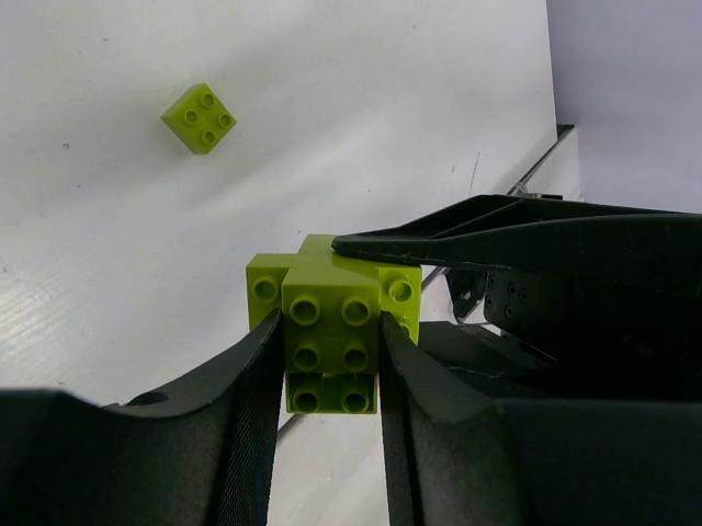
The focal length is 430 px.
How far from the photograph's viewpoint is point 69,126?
236mm

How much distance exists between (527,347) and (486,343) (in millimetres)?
28

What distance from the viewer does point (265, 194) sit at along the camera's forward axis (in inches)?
12.99

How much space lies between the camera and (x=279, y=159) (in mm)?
331

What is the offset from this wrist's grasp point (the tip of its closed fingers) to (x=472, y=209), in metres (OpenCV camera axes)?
(0.060, -0.042, 0.038)

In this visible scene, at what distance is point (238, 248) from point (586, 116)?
0.61 meters

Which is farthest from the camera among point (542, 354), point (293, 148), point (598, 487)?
point (293, 148)

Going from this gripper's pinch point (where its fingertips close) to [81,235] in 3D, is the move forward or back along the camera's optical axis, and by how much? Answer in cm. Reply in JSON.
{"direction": "forward", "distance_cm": 10.1}

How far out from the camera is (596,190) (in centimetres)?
73.3

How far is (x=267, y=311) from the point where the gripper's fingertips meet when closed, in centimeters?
2.4

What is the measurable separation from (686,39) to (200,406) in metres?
0.70

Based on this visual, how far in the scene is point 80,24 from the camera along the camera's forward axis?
0.23 metres

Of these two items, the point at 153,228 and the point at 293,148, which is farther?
the point at 293,148

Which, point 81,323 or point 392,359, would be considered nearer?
point 392,359

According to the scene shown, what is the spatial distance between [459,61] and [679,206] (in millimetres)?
460

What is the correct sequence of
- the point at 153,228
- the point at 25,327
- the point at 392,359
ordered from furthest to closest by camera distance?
the point at 153,228 > the point at 25,327 > the point at 392,359

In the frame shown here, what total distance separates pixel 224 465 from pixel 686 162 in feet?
2.51

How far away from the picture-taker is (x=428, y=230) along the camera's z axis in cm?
18.3

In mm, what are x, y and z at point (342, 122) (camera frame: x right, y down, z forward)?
(-6, -123, 366)

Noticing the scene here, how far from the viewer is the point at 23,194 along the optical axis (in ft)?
0.75

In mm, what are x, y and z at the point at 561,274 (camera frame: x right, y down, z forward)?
(65, 3, 132)

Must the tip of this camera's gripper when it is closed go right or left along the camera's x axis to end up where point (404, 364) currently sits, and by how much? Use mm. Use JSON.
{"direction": "right", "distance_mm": 18}

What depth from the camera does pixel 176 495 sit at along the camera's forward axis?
0.06 metres

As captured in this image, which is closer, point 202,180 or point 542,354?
point 542,354

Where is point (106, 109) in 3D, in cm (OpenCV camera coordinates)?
(-14.1, -9.1, 24.6)

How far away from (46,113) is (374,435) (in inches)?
16.73

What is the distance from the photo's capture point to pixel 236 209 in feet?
1.04
